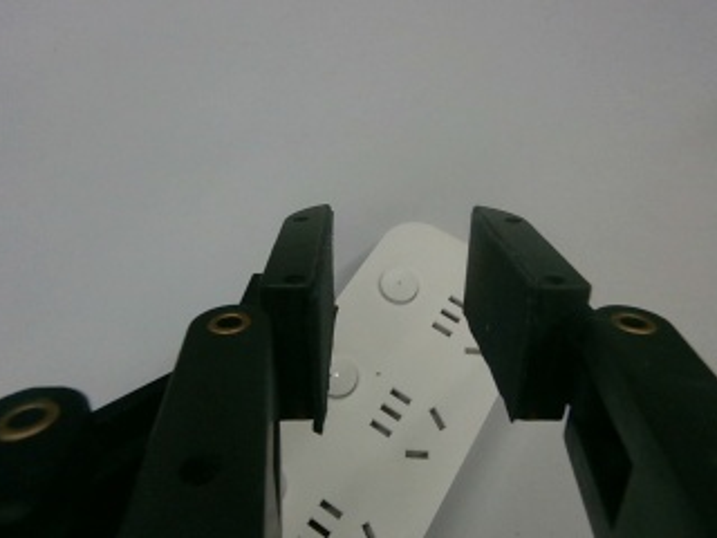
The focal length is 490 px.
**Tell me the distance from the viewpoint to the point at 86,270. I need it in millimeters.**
In camera coordinates, the point at 86,270 has a depth of 222 millimeters.

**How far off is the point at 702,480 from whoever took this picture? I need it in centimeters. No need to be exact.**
The point at 702,480 appears at a camera distance of 5 centimeters.

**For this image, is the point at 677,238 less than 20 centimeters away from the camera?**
Nope

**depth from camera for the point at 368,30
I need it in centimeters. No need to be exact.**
The z-distance from the camera to the point at 368,30 is 30 centimeters.

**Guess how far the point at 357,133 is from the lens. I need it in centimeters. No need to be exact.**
Relative to the camera, the point at 357,133 sits at a depth of 26 centimeters.

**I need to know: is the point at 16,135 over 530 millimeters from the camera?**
Nope

